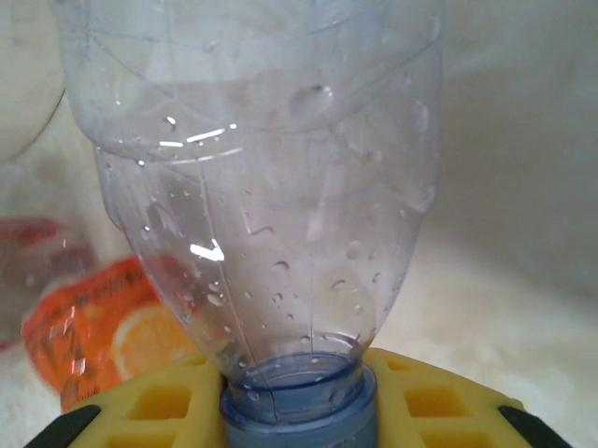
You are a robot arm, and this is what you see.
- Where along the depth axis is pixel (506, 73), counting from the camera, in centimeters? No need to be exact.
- Approximately 12 cm.
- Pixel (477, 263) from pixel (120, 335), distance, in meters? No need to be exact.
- Roughly 0.12 m in a straight line.
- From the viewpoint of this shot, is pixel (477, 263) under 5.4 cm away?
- No
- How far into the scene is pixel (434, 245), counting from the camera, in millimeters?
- The camera is 128 mm from pixel (434, 245).
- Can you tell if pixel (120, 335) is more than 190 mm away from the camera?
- No
